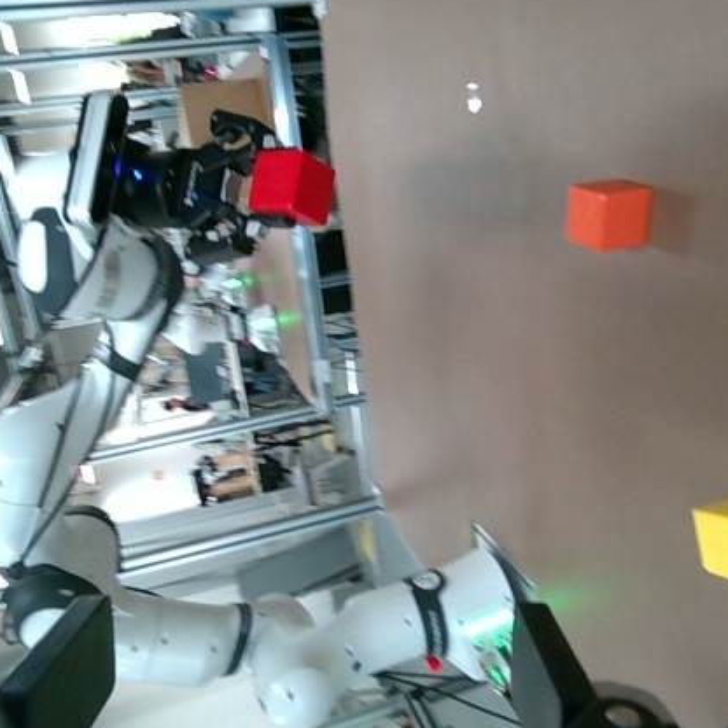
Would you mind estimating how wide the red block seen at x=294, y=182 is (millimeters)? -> Around 68 mm
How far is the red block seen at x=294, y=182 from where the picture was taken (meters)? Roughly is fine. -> Around 0.54 m
